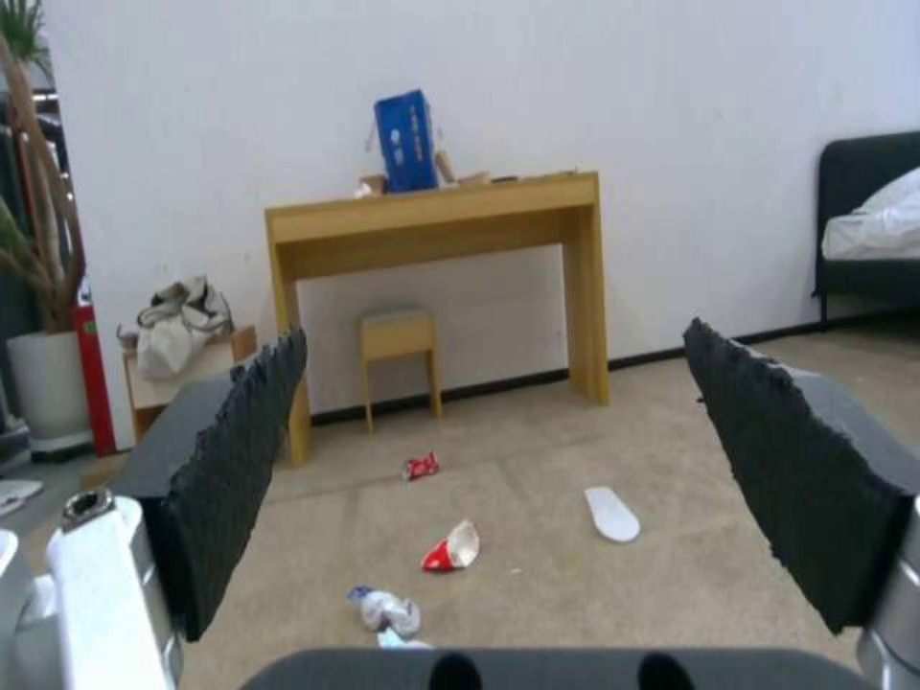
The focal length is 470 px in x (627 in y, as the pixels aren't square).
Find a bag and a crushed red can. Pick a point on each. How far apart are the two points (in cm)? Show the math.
Bag: pixel (187, 314), depth ≈ 174.2 cm
Crushed red can: pixel (426, 466), depth ≈ 167.4 cm
Gap in the image plane ≈ 99.4 cm
Depth gap = 174.2 - 167.4 = 6.8 cm
Total distance = sqrt(gap in the image plane^2 + depth gap^2) = sqrt(99.4^2 + 6.8^2) = 99.6 cm
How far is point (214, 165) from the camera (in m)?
2.17
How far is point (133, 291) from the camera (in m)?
2.17
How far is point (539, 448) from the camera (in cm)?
176.5
